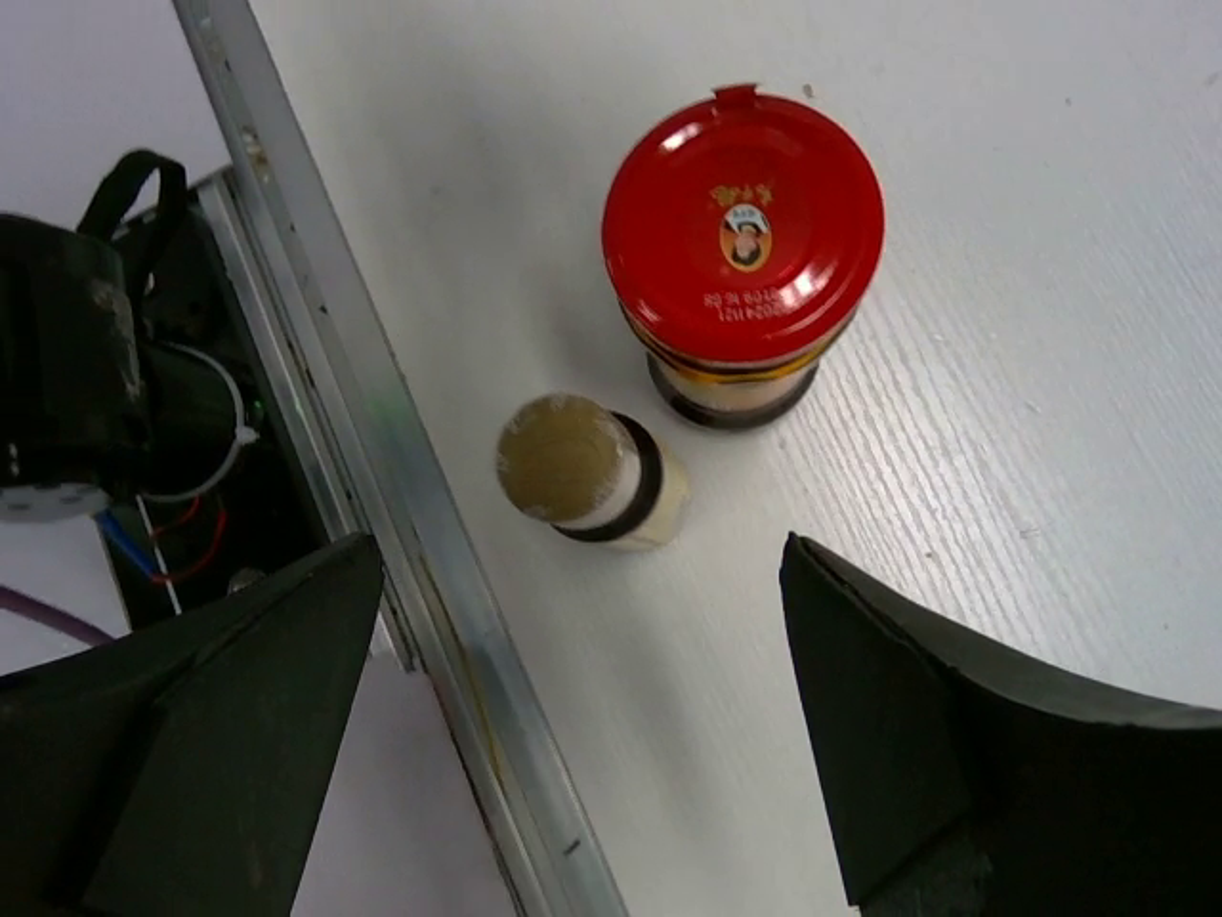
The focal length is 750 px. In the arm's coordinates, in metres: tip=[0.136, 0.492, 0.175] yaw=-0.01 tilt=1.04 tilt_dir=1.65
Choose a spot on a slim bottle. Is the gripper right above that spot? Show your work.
Slim bottle: at (583, 472)
Where the gripper would land: (653, 566)
Error right in the image ≈ 0.001 m
Error up in the image ≈ 0.017 m
Image right, in the arm's axes = (cos(yaw), sin(yaw)) = (cos(-0.01), sin(-0.01)) = (1.000, -0.010)
Image up, in the arm's axes = (-sin(yaw), cos(yaw)) = (0.010, 1.000)
Move = error right * image right + error up * image up = 0.001 * (1.000, -0.010) + 0.017 * (0.010, 1.000) = (0.001, 0.017) m
Goal = tip + move = (0.136, 0.492) + (0.001, 0.017) = (0.137, 0.509) m
Distance to move = sqrt(0.001^2 + 0.017^2) = 0.017 m
Lined up (within 0.02 m)? 0.017 < 0.02, so yes
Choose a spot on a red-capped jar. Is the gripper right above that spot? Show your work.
Red-capped jar: at (743, 224)
Where the gripper would land: (653, 566)
Error right in the image ≈ 0.034 m
Error up in the image ≈ 0.076 m
Image right, in the arm's axes = (cos(yaw), sin(yaw)) = (cos(-0.01), sin(-0.01)) = (1.000, -0.010)
Image up, in the arm's axes = (-sin(yaw), cos(yaw)) = (0.010, 1.000)
Move = error right * image right + error up * image up = 0.034 * (1.000, -0.010) + 0.076 * (0.010, 1.000) = (0.035, 0.076) m
Goal = tip + move = (0.136, 0.492) + (0.035, 0.076) = (0.171, 0.568) m
Distance to move = sqrt(0.035^2 + 0.076^2) = 0.084 m
Lined up (within 0.02 m)? 0.084 >= 0.02, so no
